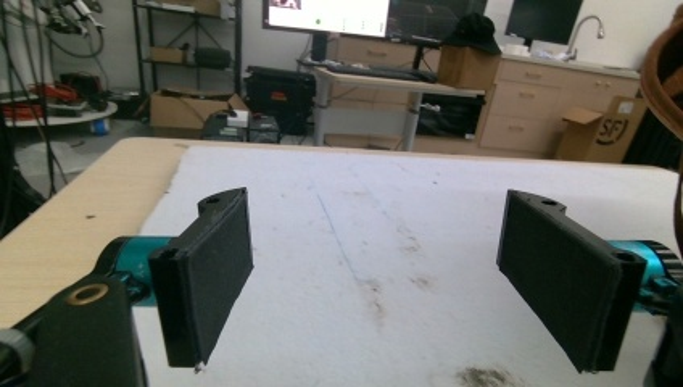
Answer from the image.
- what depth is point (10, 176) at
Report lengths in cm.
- Roughly 93 cm from the viewpoint.
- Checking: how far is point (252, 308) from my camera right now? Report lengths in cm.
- Somewhere near 20 cm.
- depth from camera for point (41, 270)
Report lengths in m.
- Maybe 0.22 m.
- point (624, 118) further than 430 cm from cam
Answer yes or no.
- no
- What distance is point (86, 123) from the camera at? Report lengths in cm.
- Point (86, 123) sits about 249 cm away.
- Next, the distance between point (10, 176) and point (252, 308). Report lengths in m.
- Roughly 1.11 m in a straight line.
